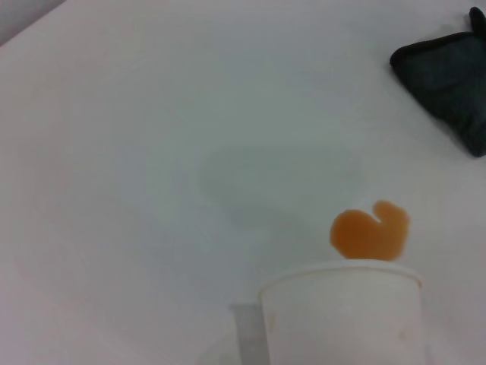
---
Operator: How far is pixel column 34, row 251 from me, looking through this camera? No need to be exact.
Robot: 252 millimetres
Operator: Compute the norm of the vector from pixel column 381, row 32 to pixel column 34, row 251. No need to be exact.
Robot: 317 millimetres
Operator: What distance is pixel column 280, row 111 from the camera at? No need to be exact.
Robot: 330 millimetres
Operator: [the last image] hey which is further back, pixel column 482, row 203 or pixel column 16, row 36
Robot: Pixel column 16, row 36
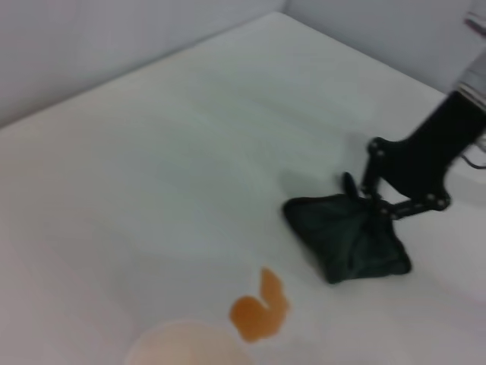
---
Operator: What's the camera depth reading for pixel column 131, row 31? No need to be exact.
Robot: 536 millimetres
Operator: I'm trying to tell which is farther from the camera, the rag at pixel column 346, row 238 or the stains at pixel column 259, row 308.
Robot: The rag
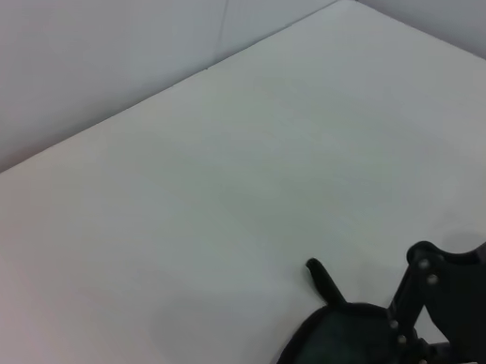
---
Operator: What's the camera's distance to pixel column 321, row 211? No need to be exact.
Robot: 494 millimetres
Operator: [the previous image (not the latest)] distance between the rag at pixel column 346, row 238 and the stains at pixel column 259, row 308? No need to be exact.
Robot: 117 millimetres
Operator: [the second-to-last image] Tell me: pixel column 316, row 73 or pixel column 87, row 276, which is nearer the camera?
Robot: Pixel column 87, row 276
